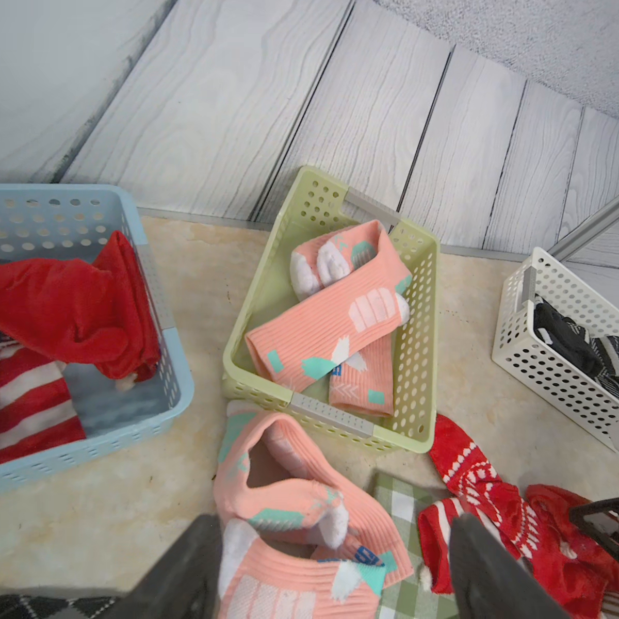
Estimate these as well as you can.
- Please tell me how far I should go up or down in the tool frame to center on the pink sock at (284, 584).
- Down: 17 centimetres
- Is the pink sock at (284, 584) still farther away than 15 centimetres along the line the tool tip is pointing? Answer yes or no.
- No
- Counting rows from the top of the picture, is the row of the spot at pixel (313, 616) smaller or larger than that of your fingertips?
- Larger
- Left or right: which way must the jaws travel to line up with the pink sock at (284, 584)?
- Left
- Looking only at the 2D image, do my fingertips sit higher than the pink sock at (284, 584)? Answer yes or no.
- Yes
